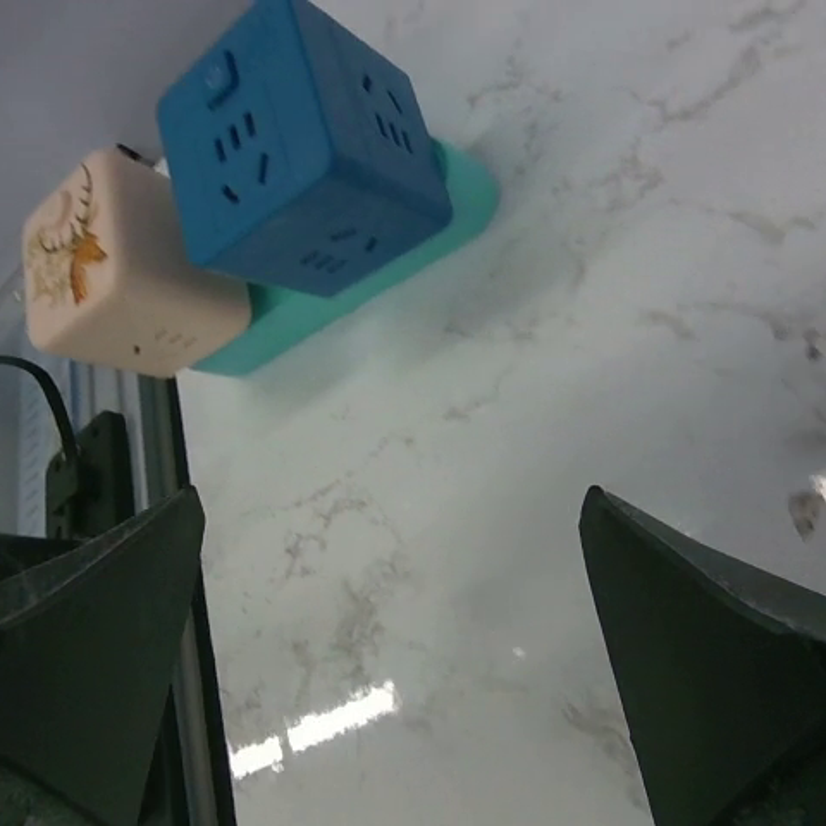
<question>Suppose both were swapped for identical balls at the same spots. Which ball would appear larger, the blue socket cube near <308, 181> or the teal socket block near <289, 317>?</question>
<answer>The blue socket cube.</answer>
<question>Compared with the spot now at the image centre, does the teal socket block near <289, 317> slip out of the picture earlier or later when the camera turns right?</question>
<answer>Earlier.</answer>
<question>Suppose the image is a map with north at the top. Is the teal socket block near <289, 317> north of the blue socket cube near <308, 181>?</question>
<answer>No.</answer>
<question>If you covered the half of the photo that does show the teal socket block near <289, 317>, which half would stay visible, right or left?</question>
<answer>Right.</answer>
